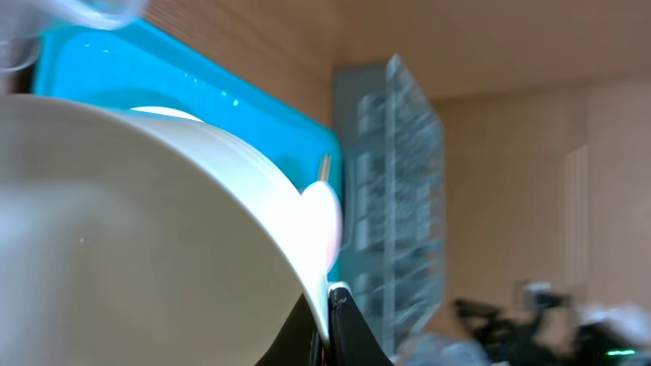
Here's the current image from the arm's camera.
- distance camera the spot at pixel (x=367, y=186)
Answer in cm.
= 52.8
- please estimate depth for the spot at pixel (x=453, y=153)
Answer in cm.
= 108.8
- quick check: the spot at pixel (x=359, y=273) or the spot at pixel (x=630, y=136) closer to cam?
= spot at pixel (x=359, y=273)
- Give me the range from the camera to the spot at pixel (x=418, y=60). Answer in cm.
= 79.4
- How far away does the spot at pixel (x=580, y=49) sit from the point where this was shot in cm?
= 72.8
- how far the spot at pixel (x=453, y=153) from the spot at pixel (x=418, y=60)
Answer in cm.
= 40.4
